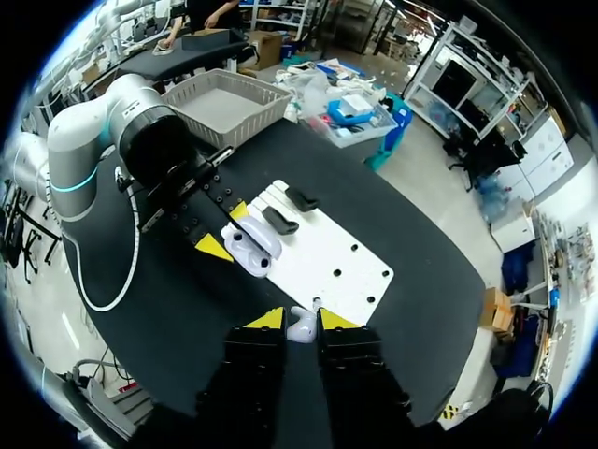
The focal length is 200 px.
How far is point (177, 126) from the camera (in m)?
0.125
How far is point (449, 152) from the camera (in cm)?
205.8
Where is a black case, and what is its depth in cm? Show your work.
Pixel: (277, 221)
Edges: (262, 211), (295, 232)
Size in pixels = √((295 − 262)² + (232 − 211)²) = 39 px
True size ≈ 6.7 cm
Distance from the camera = focal length × true size ÷ size in pixels = 200 × 6.7 ÷ 39 = 34.4 cm
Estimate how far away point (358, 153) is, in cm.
75.9
